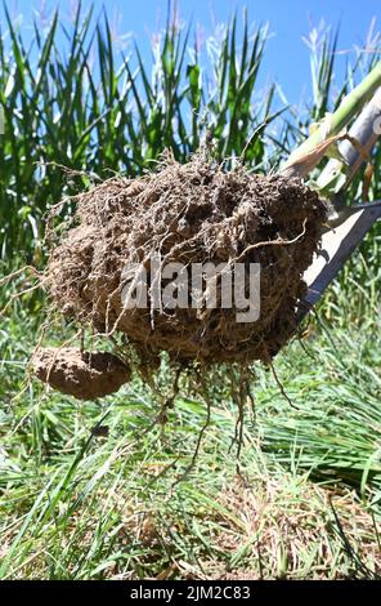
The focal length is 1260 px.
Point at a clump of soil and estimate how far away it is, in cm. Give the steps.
Pixel: (189, 239)
Edge pixels: (45, 275), (318, 244)
Size in the image = sqrt((318 - 45)**2 + (275 - 244)**2) = 275 px
Actual size ~ 23.0 cm
Distance = focal length * actual size / size in the image = 1260 * 23.0 / 275 = 105.4 cm
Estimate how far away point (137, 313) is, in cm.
105.4
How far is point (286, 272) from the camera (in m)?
1.053
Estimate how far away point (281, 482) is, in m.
1.389
